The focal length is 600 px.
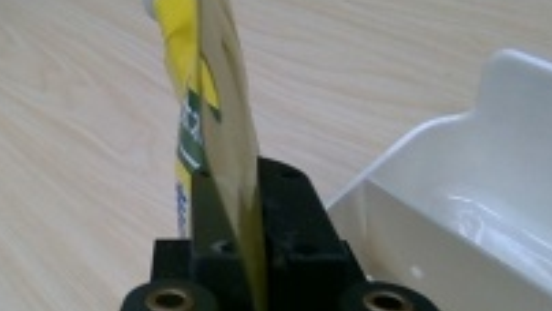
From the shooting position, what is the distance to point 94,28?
47.9cm

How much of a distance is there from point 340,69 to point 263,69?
5.1 centimetres

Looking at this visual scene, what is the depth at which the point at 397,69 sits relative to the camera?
1.244 ft

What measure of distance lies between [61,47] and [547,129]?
0.37 metres

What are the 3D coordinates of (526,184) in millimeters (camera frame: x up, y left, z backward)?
(-12, -105, -272)

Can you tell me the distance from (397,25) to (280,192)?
1.093 feet

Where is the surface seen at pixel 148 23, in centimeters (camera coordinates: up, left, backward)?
(10.7, 10.2, -46.9)

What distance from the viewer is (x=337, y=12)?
0.43 metres

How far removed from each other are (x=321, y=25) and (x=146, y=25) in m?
0.14

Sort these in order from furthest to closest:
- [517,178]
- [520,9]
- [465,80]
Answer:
[520,9] > [465,80] > [517,178]

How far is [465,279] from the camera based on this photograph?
0.805ft

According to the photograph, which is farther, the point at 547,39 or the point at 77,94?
the point at 77,94

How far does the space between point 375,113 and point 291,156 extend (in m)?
0.06

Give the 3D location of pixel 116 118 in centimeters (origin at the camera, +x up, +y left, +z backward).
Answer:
(2.6, 11.1, -40.1)

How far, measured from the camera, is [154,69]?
0.43m

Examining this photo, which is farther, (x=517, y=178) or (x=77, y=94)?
(x=77, y=94)

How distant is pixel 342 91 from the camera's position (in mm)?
377

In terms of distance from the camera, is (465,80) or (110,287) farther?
(465,80)

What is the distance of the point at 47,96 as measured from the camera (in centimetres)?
43.1

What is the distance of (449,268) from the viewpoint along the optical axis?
0.816ft

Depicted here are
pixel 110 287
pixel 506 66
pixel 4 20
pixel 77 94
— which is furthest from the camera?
pixel 4 20

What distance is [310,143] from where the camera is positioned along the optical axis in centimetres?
35.3

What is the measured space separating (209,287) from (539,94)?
198 mm
